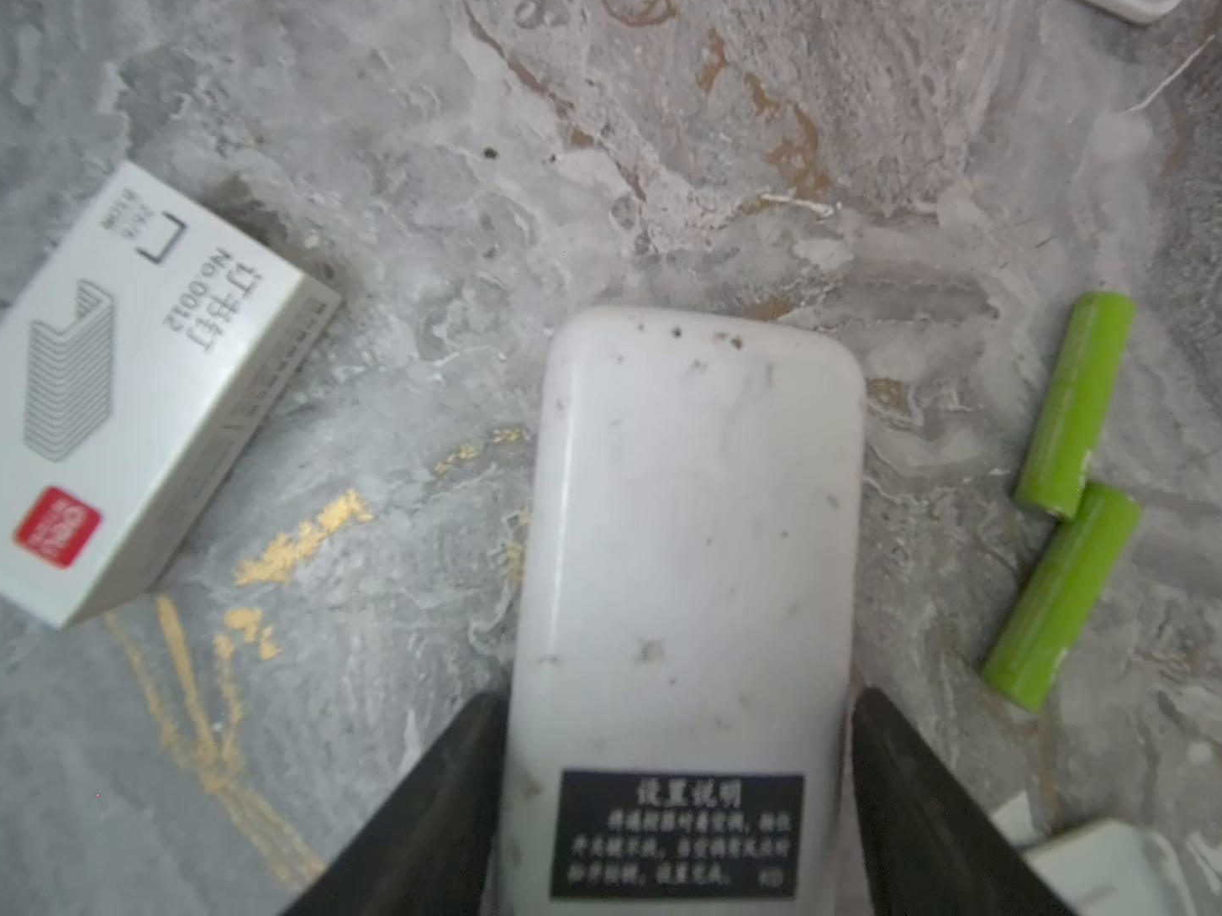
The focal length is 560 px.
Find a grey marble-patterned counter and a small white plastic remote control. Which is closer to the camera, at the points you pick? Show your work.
Grey marble-patterned counter: pixel (695, 127), depth ≈ 11.2 cm
Small white plastic remote control: pixel (687, 519), depth ≈ 8.6 cm
Compare the depths: 8.6 < 11.2
Answer: small white plastic remote control
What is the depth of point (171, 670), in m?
0.093
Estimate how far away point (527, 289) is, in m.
0.105
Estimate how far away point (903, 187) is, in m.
0.117
